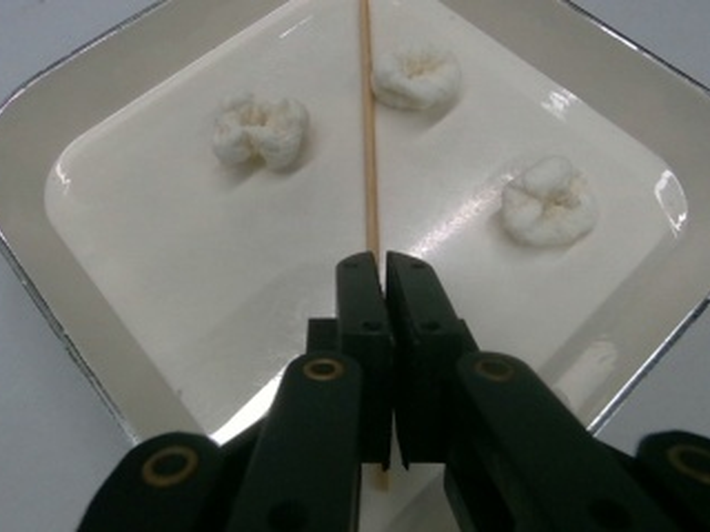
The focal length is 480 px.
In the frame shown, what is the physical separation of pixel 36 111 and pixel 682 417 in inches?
6.86

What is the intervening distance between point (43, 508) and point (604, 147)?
164 mm

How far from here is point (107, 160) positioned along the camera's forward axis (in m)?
0.132

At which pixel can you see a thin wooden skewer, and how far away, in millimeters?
(369, 134), 135 millimeters

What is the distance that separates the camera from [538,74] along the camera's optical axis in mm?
145

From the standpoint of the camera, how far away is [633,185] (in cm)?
13.0

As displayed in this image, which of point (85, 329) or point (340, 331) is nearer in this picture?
point (340, 331)

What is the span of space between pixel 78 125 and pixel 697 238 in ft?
0.542

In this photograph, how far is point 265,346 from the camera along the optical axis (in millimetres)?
112

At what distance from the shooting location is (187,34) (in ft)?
0.459

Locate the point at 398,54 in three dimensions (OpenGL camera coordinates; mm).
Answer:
(12, 58, -133)

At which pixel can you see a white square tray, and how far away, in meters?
(16,167), 0.120 meters

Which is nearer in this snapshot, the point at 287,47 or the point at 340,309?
the point at 340,309

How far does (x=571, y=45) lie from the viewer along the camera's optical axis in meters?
0.136

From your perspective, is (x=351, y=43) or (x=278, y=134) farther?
(x=351, y=43)

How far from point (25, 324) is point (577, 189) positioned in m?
0.141

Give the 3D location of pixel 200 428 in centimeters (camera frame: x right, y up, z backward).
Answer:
(-3.4, -3.6, -10.5)

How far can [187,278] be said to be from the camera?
11.9 centimetres

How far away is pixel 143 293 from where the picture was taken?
0.383 ft
